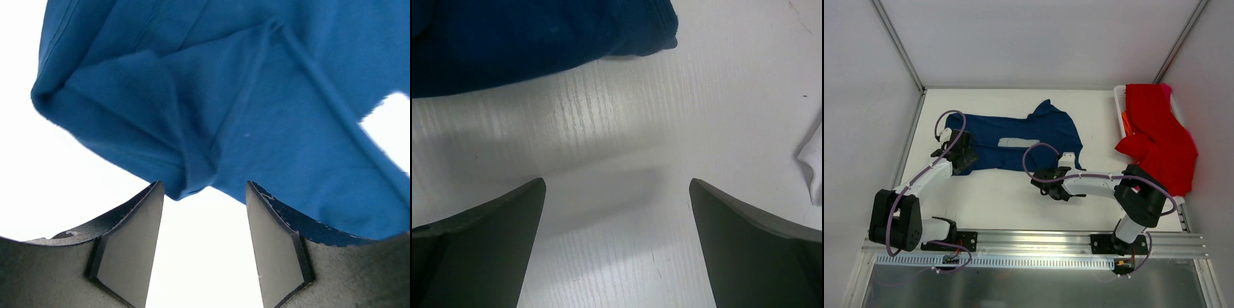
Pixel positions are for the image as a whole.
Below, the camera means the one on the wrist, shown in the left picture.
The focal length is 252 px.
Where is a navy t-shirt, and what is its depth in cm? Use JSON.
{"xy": [192, 96], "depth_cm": 18.1}
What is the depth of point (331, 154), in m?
0.221
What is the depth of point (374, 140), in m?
0.229
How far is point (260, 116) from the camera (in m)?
0.196
